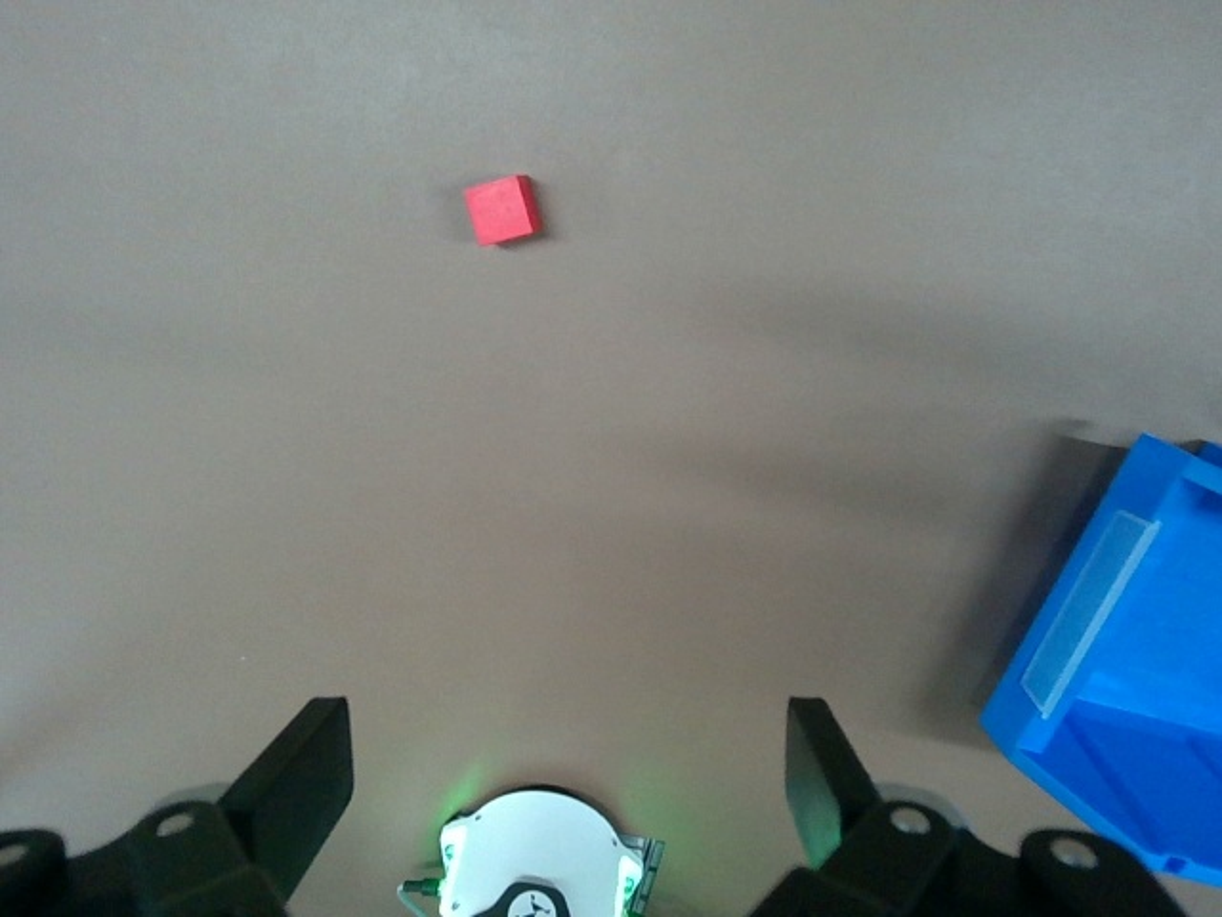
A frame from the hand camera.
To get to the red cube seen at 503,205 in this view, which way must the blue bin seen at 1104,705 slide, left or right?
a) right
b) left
b)

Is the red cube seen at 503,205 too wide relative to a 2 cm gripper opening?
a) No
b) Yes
b)

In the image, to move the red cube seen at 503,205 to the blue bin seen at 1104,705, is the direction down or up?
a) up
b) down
b)

